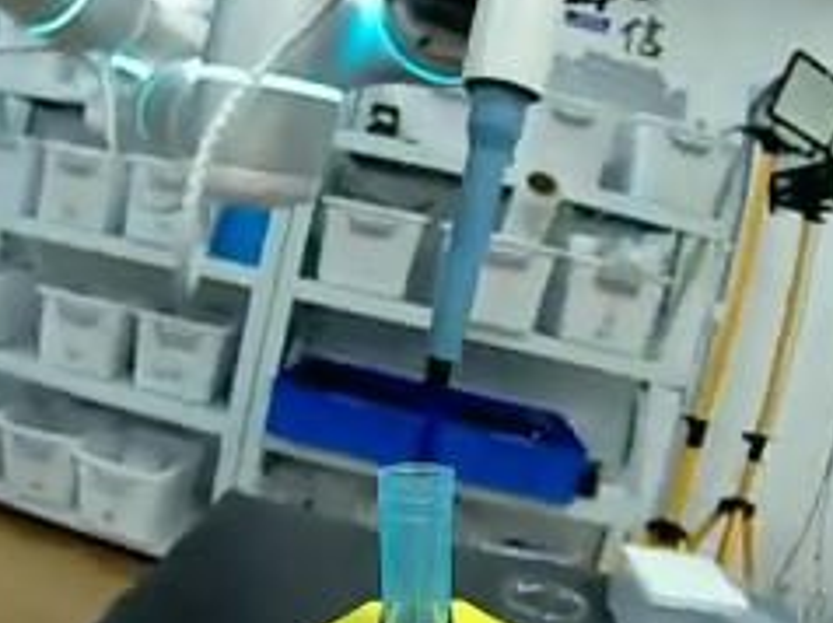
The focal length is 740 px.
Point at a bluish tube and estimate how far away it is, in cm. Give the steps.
Location: (495, 103)
Opposite edges: (453, 368), (501, 85)
Size in pixels = sqrt((501 - 453)**2 + (368 - 85)**2) = 287 px
True size ~ 8.2 cm
Distance from the camera = focal length * true size / size in pixels = 740 * 8.2 / 287 = 21.1 cm
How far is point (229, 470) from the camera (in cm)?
199.9
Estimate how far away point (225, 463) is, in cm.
200.1
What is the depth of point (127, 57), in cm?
70.6
